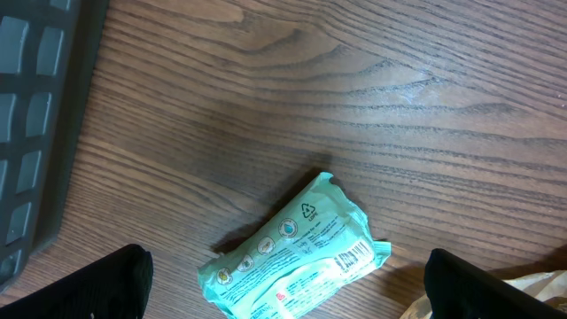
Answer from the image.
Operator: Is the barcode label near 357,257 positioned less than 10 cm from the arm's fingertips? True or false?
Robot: false
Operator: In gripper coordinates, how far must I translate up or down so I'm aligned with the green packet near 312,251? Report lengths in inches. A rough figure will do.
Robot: down 3
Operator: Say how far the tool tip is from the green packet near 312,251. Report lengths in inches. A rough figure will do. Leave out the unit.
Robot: 4
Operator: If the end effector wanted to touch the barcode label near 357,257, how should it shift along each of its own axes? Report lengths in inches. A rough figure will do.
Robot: right 2, down 3, forward 3
